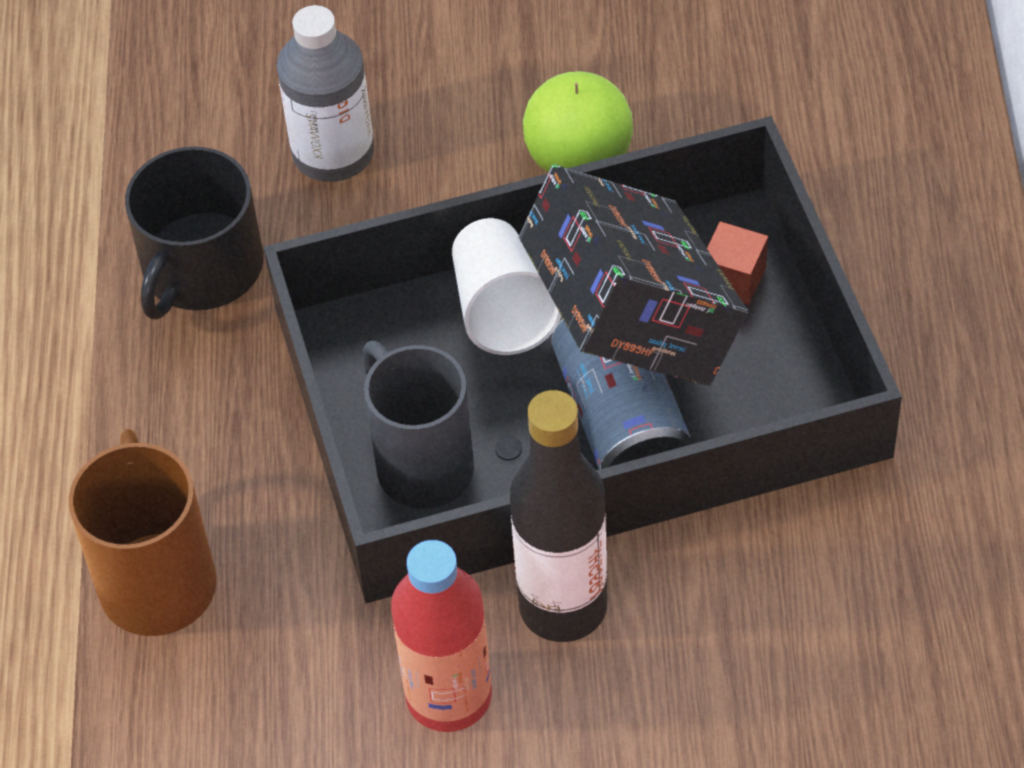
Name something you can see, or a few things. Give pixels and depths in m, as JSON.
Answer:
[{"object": "mug", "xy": [418, 398], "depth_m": 1.860}]

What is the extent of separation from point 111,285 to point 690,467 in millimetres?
471

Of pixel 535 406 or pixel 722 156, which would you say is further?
pixel 722 156

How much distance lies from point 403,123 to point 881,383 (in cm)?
45.6

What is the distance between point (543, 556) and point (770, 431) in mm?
192

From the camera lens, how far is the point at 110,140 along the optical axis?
206.1 centimetres

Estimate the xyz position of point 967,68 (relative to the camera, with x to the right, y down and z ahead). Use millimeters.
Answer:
(350, -242, 2065)

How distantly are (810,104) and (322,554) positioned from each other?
530mm

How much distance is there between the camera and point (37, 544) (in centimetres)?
288.3

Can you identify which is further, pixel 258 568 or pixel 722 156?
pixel 722 156

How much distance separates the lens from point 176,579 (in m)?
1.765

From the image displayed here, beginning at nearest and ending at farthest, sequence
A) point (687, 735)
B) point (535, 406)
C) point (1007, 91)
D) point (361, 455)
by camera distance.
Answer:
point (535, 406), point (687, 735), point (361, 455), point (1007, 91)

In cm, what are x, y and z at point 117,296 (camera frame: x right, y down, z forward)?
(-29.0, -6.4, 197.5)

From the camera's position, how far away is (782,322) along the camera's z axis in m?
1.932

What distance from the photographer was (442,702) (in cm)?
172.6

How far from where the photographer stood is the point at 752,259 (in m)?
1.920

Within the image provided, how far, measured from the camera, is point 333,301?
1960mm

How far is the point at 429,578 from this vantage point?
5.348ft
